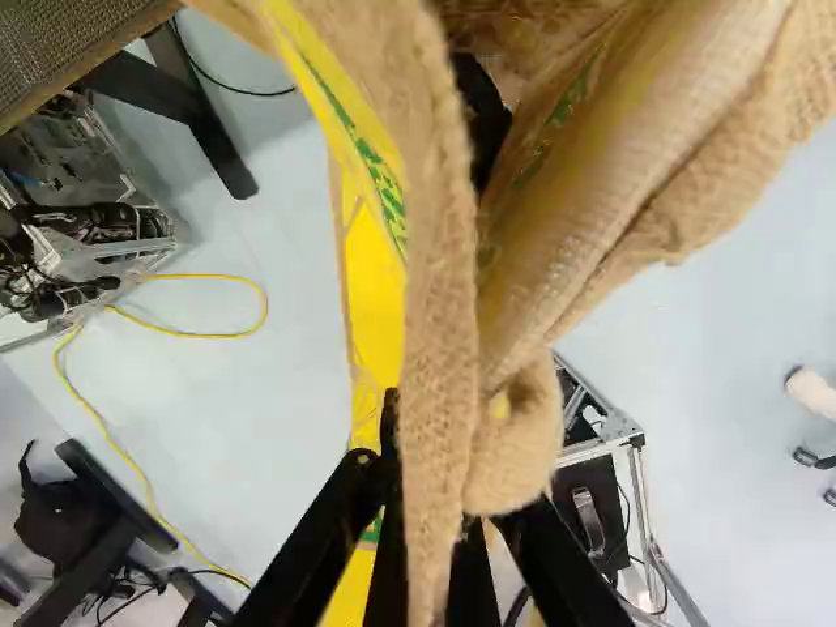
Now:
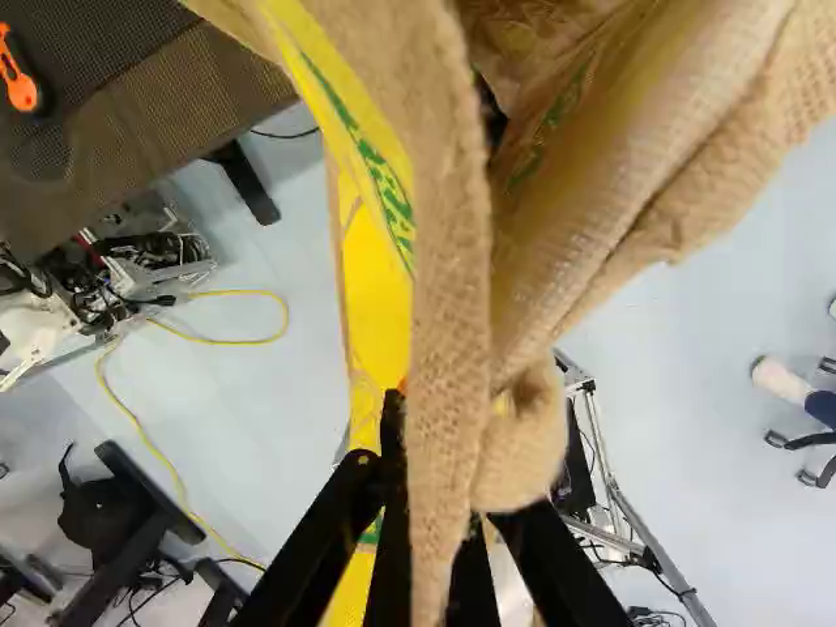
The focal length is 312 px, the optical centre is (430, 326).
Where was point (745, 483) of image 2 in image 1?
[767, 504]
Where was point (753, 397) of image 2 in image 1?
[783, 412]
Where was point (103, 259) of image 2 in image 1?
[25, 228]
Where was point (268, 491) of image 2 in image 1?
[245, 500]
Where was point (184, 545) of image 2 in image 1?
[156, 553]
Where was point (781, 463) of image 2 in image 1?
[808, 481]
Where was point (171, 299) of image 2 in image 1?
[116, 281]
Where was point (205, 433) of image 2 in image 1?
[176, 434]
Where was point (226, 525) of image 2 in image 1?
[201, 534]
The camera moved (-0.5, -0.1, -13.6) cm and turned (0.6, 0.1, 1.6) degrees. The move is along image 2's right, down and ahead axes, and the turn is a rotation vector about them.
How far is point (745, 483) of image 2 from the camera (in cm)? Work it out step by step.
Match in image 1: (767, 504)
Lens distortion: too large to triangulate
Depth by eye: about 138.9 cm
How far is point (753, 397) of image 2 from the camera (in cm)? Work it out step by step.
Match in image 1: (783, 412)
Lens distortion: too large to triangulate
Depth by eye: about 124.5 cm
